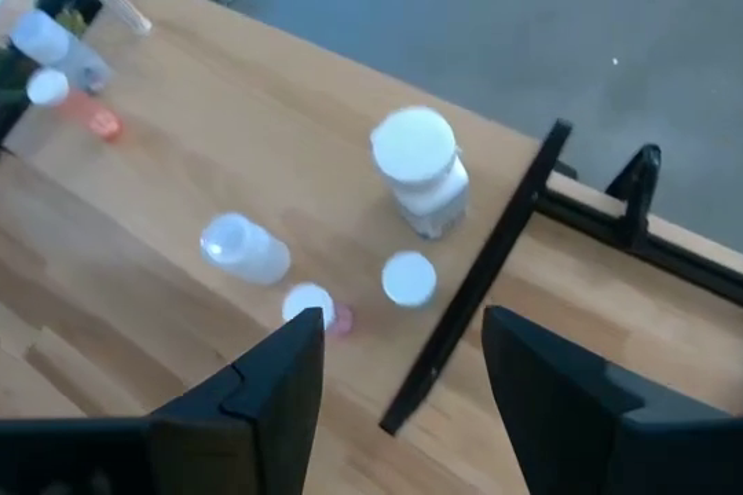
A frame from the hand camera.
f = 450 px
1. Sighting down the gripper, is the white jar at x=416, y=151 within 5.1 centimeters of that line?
Yes
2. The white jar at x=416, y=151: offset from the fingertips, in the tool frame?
Right: 1.2 centimeters, then up: 2.4 centimeters, then forward: 12.0 centimeters
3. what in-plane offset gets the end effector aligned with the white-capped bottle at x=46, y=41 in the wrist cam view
Left: 24.5 centimeters, then up: 8.4 centimeters
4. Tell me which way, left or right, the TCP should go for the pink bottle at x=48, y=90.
Left
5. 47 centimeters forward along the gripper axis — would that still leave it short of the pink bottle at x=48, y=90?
No
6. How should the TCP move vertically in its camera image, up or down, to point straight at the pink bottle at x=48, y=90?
Up
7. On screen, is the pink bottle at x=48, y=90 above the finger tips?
Yes
